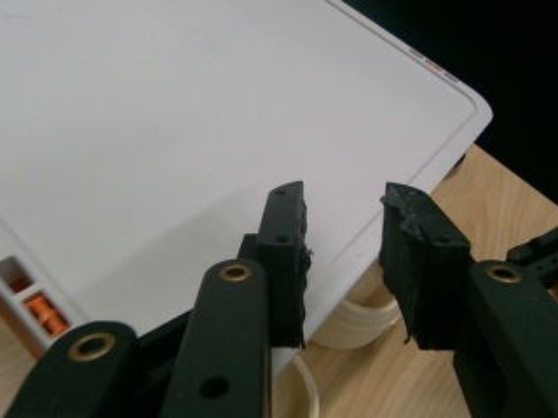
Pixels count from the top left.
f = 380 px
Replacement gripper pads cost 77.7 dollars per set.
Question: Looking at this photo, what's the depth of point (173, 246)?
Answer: 4.4 inches

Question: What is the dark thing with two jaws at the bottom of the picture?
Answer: It is the gripper that the camera is looking along.

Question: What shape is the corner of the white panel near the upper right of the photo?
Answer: Rounded

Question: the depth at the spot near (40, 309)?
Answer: 3.6 inches

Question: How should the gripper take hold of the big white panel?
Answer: Put one jaw above and one below its edge, then close gently so the surface isn't scratched.

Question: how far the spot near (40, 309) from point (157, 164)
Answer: 2.2 inches

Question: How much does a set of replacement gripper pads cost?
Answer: 77.7 dollars

